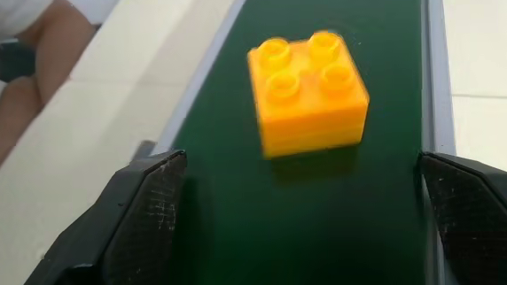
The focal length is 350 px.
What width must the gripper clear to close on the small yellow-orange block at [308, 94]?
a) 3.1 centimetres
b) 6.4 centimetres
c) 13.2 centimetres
a
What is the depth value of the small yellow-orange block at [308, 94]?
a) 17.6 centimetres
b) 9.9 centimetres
b
